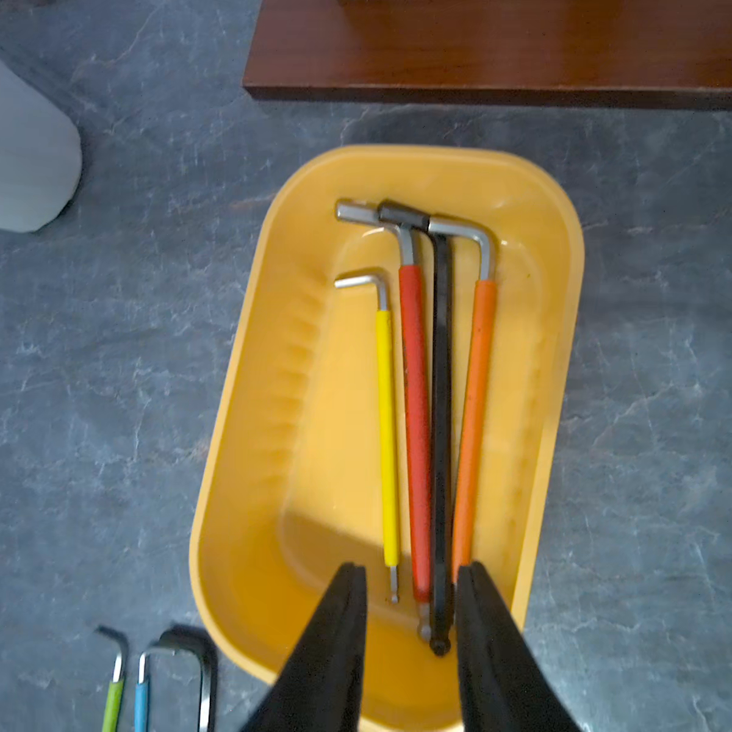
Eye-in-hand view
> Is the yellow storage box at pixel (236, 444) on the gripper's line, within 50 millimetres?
no
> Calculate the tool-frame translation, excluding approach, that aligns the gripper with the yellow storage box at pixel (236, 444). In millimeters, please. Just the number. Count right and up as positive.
(-92, -50)
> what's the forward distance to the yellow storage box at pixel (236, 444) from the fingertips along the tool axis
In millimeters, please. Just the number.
117
